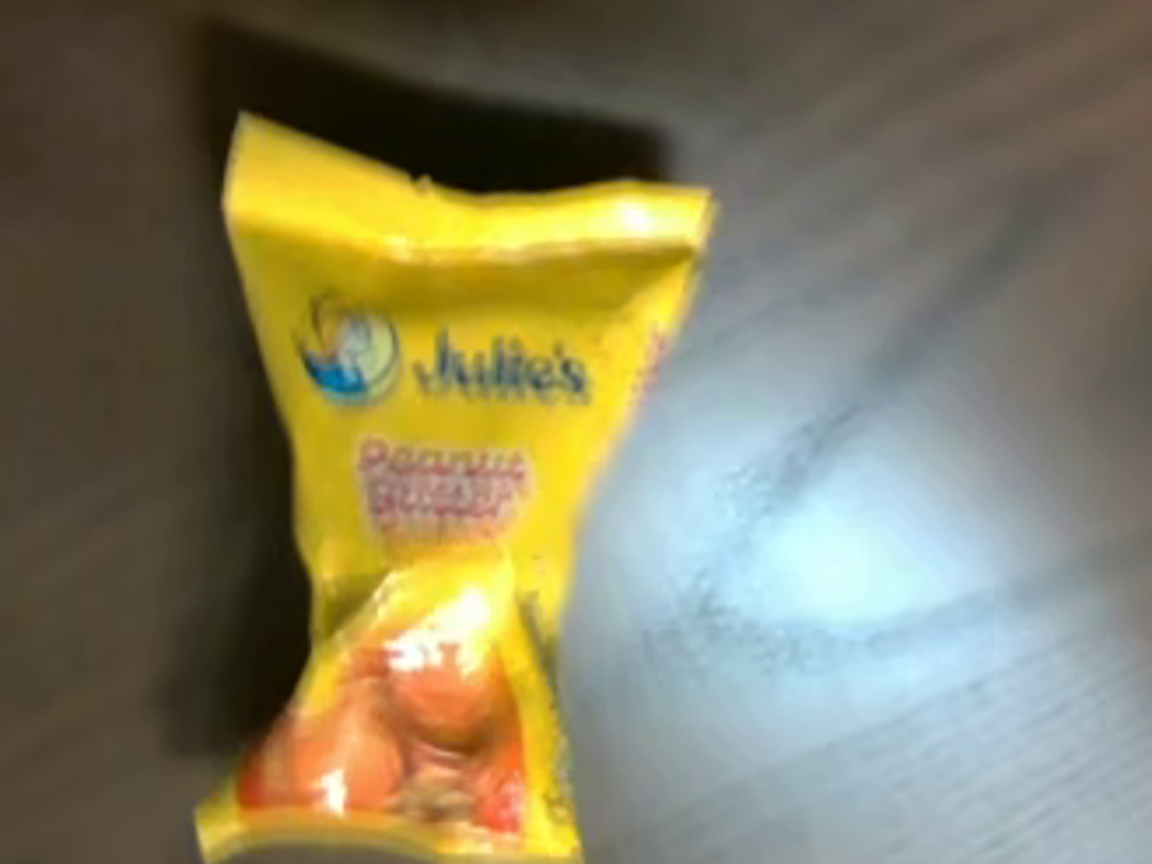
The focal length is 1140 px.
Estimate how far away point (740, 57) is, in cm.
16.5
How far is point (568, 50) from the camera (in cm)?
16.1
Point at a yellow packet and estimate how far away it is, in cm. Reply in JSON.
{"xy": [467, 313], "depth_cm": 15.2}
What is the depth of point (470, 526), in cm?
16.0
